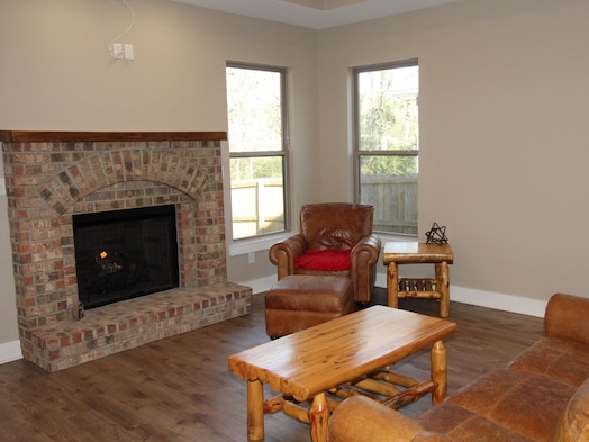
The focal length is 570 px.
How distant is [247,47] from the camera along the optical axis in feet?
17.9

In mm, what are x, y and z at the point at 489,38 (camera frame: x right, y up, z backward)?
(1649, 1539, -4782)

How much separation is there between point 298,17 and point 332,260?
2.39 m

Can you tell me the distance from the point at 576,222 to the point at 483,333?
1165 millimetres

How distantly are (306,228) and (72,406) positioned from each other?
273 cm

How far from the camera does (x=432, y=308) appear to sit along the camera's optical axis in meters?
4.97

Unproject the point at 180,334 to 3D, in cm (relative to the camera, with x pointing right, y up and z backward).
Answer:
(-90, -89, -453)

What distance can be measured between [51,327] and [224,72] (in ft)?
8.65

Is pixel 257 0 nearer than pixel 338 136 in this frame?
Yes

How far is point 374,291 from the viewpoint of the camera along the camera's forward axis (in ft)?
18.3

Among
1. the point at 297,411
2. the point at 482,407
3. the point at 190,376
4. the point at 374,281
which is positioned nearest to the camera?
the point at 482,407

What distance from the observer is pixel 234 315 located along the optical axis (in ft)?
16.1

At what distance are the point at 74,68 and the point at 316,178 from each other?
2.79 meters

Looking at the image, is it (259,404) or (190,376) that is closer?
(259,404)

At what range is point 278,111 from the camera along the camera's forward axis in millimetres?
5956

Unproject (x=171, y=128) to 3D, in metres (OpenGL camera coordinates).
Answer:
(-1.04, 0.78, -4.91)

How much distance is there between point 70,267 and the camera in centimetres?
430

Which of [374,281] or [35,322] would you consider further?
[374,281]

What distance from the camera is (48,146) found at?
4.12m

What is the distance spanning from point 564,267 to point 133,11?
401 cm

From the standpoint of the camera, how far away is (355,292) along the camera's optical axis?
187 inches

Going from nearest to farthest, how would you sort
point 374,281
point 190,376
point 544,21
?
point 190,376, point 544,21, point 374,281

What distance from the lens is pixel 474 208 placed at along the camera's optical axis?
5048mm
